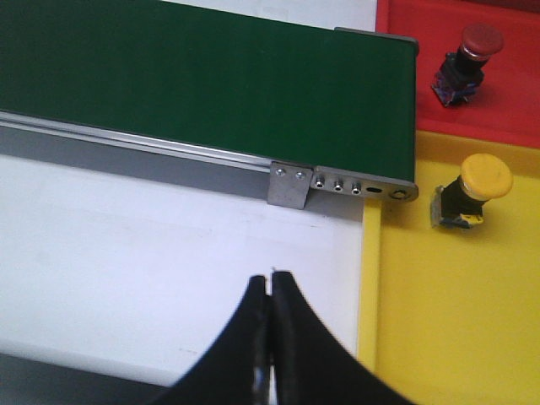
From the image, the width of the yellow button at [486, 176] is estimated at 37 millimeters.
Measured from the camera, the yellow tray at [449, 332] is 329 millimeters away.
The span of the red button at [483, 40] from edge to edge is 35 millimeters.
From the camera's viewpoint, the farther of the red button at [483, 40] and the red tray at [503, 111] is the red tray.
